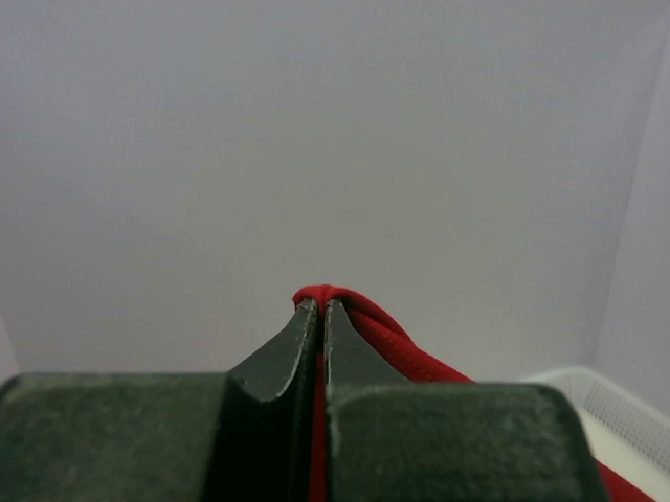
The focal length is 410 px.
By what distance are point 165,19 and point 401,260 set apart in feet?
1.74

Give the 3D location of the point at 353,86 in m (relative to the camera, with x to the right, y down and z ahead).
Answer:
(0.018, -0.268, 0.647)

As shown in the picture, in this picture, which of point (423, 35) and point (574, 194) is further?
point (574, 194)

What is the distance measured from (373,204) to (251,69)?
289mm

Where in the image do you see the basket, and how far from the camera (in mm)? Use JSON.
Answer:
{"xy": [618, 403], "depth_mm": 939}

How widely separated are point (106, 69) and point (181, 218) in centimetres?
22.4

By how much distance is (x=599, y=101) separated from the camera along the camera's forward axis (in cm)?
78.7

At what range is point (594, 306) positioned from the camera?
97.0 cm

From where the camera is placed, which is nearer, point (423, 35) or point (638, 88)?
point (423, 35)

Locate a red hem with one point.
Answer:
(387, 340)

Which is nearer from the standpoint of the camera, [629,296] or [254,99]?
[254,99]

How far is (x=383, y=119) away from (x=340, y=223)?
18.7 centimetres

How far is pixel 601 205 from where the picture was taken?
2.862 ft

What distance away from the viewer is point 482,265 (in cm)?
82.6

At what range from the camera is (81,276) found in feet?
2.01

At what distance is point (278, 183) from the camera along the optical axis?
65.9 cm

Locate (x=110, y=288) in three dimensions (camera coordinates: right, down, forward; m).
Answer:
(-0.360, 0.053, 0.630)

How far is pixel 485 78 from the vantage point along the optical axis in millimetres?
705

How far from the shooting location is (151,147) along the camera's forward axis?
1.938 feet
